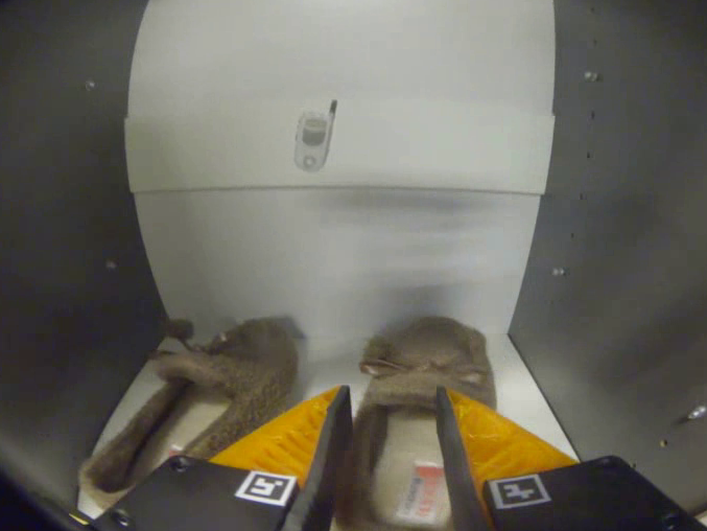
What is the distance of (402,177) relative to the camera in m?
0.239

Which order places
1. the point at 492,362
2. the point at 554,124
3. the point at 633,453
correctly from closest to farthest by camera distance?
the point at 633,453, the point at 554,124, the point at 492,362

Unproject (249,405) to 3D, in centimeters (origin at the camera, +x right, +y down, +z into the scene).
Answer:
(-6.2, 9.0, 17.5)

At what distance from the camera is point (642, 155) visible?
0.384ft

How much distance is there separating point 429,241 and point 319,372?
0.154 meters

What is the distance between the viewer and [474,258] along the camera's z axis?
27.0 cm

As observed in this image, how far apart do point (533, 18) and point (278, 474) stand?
33.4cm

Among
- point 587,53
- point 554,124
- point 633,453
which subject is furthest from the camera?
point 554,124

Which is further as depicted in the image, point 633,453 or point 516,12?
point 516,12

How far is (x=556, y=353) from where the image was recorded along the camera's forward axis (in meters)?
0.213

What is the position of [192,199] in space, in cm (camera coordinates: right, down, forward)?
(-13.3, -5.9, 25.3)

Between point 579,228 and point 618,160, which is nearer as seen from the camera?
point 618,160

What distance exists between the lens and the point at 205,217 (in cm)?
26.1

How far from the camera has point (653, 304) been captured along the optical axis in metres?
0.117

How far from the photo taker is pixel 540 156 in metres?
0.220

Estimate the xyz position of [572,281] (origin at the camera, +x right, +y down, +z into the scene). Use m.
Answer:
(0.146, 0.014, 0.196)

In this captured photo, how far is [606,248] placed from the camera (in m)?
0.158

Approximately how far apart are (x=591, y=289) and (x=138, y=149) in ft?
1.169

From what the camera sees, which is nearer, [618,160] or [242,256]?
[618,160]

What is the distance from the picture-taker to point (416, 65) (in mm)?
197

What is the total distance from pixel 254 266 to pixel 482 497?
25.6 centimetres

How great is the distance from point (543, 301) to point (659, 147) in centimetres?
16.7

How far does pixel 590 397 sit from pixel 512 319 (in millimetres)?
143
